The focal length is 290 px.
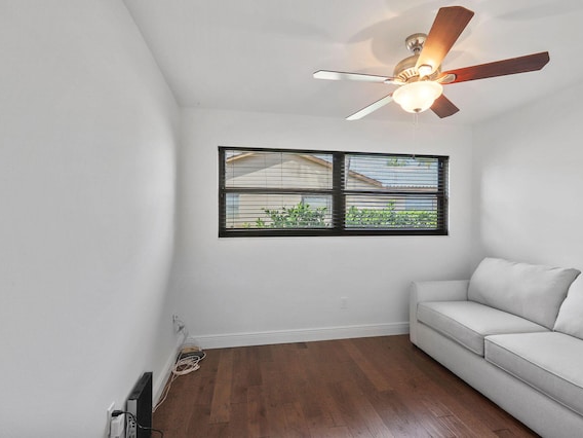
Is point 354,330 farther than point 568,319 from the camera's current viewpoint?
Yes

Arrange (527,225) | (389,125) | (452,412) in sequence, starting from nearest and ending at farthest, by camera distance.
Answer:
(452,412)
(527,225)
(389,125)

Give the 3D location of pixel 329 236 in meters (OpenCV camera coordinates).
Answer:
(0.42, 0.19, 3.18)

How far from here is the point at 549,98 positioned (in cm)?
252

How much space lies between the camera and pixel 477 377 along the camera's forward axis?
211 cm

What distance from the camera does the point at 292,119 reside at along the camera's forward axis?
3.11m

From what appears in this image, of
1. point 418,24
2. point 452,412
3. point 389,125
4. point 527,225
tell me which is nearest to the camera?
point 418,24

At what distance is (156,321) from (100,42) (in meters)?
1.78

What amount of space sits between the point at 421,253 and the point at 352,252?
2.73ft

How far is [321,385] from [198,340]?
4.36 feet

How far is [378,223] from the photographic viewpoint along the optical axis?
334cm

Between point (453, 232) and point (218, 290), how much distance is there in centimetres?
274

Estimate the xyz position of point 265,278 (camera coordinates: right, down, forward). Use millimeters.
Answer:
(-269, 614, 3062)

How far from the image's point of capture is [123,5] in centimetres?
151

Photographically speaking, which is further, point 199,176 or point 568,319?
point 199,176

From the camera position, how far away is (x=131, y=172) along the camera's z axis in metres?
1.65

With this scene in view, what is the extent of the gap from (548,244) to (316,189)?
2.19m

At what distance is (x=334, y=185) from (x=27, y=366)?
2.79m

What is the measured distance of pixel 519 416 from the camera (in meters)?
1.79

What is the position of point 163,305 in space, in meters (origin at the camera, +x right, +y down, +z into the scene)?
(-1.03, 0.70, 2.41)

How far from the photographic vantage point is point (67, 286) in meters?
1.06

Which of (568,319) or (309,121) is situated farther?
(309,121)

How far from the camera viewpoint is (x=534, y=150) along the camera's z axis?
8.84ft
